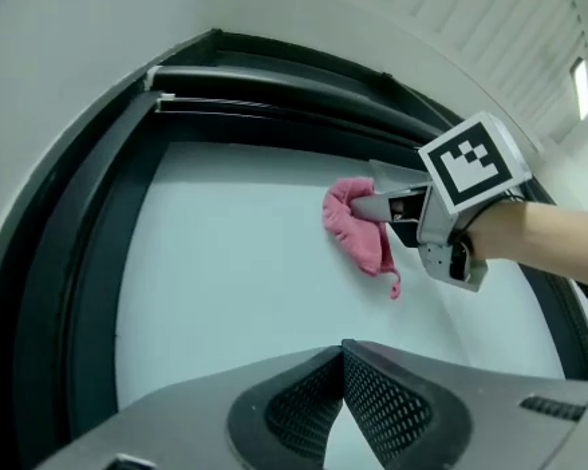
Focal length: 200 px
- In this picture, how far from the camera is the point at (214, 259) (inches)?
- 8.4 in
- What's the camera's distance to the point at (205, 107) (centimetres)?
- 24.9 cm
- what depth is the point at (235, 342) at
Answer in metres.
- 0.168 m
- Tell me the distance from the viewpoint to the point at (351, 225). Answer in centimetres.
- 24.3 cm
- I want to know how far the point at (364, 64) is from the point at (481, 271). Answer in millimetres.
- 1244 mm
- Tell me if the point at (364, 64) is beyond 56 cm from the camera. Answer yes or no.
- yes
